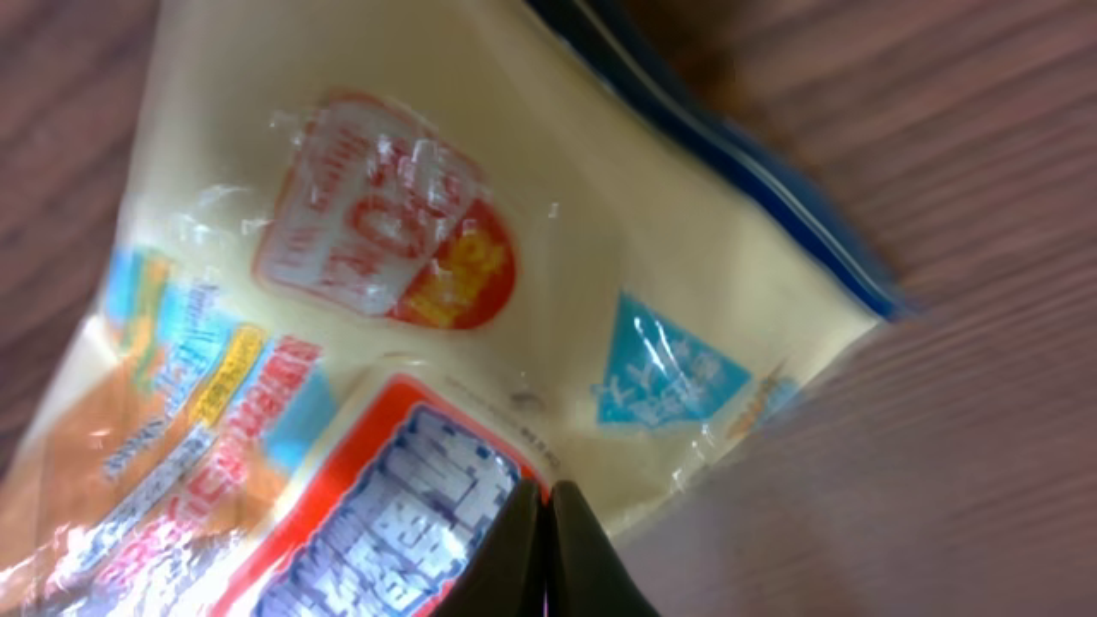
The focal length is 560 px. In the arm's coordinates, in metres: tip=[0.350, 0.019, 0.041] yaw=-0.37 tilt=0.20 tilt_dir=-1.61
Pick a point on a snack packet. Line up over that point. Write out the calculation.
Snack packet: at (477, 276)
Where the gripper would land: (532, 354)
Offset right in the picture ≈ -0.012 m
Offset up in the picture ≈ 0.019 m
Picture right, in the arm's axes = (cos(yaw), sin(yaw)) = (cos(-0.37), sin(-0.37)) = (0.932, -0.362)
Picture up, in the arm's axes = (-sin(yaw), cos(yaw)) = (0.362, 0.932)
Move = offset right × picture right + offset up × picture up = -0.012 × (0.932, -0.362) + 0.019 × (0.362, 0.932) = (-0.004, 0.022) m
New position = tip + move = (0.350, 0.019) + (-0.004, 0.022) = (0.346, 0.041) m
Length of the move = √((-0.004)² + 0.022²) = 0.022 m
Already lined up (within 0.02 m)? 0.022 ≥ 0.02, so no
